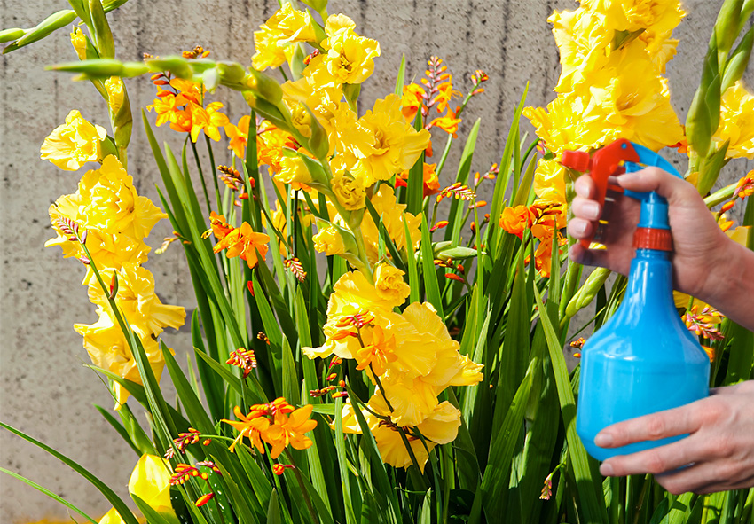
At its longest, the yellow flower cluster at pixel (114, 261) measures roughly 12 inches.
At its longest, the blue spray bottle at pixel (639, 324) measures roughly 9 inches.
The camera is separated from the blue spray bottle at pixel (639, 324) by 22 inches.
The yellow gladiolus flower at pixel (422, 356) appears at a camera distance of 24 inches.
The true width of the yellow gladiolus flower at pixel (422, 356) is 4 inches.
